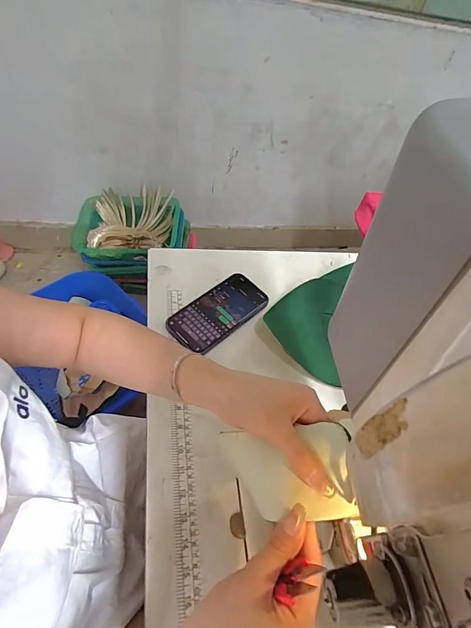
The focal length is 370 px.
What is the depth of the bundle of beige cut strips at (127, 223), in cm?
137.3
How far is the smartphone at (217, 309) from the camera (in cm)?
58.1
